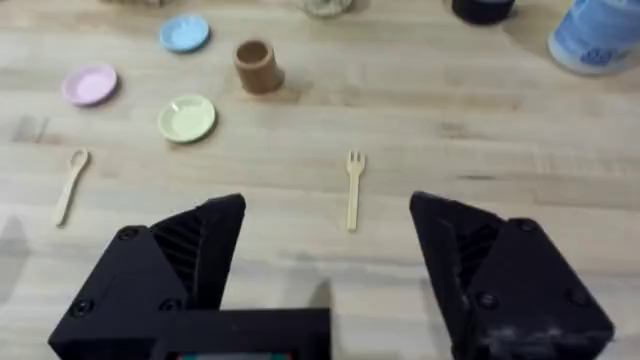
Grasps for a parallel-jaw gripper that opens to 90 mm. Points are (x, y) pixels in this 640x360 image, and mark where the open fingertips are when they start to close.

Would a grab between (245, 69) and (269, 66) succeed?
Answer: No

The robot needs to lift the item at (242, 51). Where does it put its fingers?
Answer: [[230, 74], [283, 62]]

